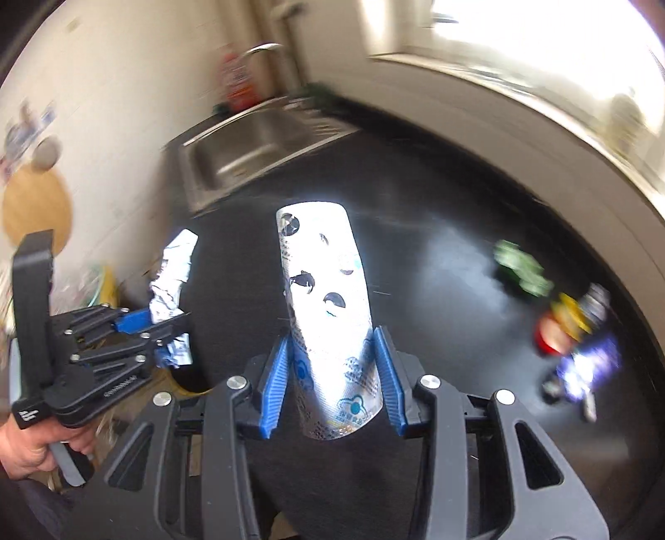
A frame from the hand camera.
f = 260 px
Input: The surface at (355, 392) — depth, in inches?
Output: 4 in
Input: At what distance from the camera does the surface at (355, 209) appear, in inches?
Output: 15 in
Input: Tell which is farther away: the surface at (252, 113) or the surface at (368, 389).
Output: the surface at (252, 113)
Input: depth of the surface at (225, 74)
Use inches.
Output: 25 in
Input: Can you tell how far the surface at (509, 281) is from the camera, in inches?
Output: 11 in
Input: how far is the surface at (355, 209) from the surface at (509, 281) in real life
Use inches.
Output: 10 in
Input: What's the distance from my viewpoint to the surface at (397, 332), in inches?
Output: 10 in
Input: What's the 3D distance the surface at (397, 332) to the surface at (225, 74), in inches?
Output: 39 in
